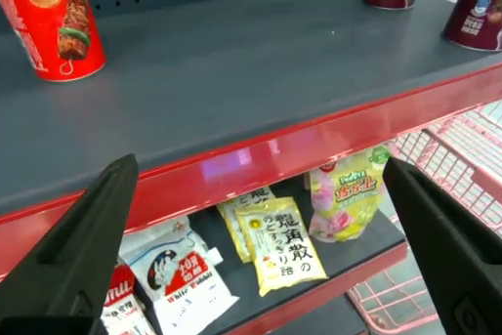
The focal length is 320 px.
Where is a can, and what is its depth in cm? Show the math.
Pixel: (54, 24)
Opposite edges: (22, 44), (94, 22)
Span in pixels = √((94 − 22)² + (44 − 22)²) = 75 px
Actual span ≈ 6.4 cm
Depth = focal length × actual span ÷ span in pixels = 320 × 6.4 ÷ 75 = 27.3 cm
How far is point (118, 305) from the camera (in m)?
0.53
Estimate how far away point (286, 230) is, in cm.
65.2
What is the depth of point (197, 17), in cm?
42.4
